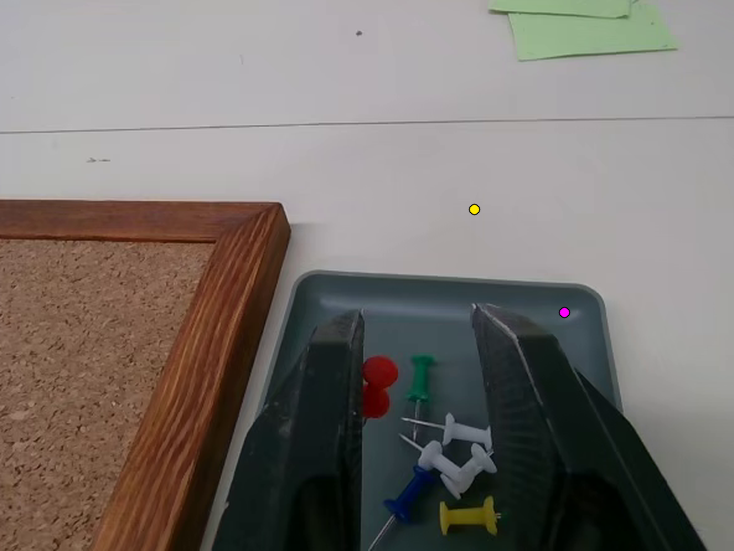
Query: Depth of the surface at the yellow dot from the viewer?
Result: Roughly 19.2 centimetres.
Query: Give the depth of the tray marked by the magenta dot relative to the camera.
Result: Around 15.1 centimetres.
